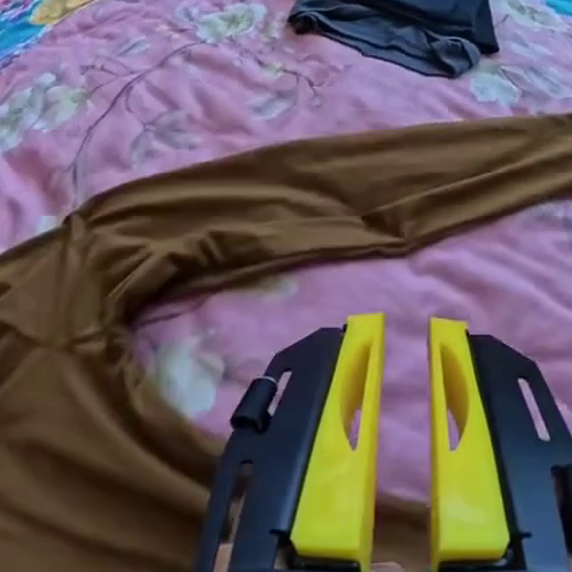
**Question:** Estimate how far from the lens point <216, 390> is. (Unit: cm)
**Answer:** 24.3 cm

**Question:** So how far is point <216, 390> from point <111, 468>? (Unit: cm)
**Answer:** 8.6 cm

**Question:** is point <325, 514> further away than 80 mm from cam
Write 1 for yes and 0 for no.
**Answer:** 0

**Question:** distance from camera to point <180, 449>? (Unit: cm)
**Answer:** 21.8 cm

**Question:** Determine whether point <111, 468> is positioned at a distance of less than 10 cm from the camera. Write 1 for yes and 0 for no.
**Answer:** 0

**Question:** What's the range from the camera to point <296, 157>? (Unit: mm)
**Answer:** 310 mm

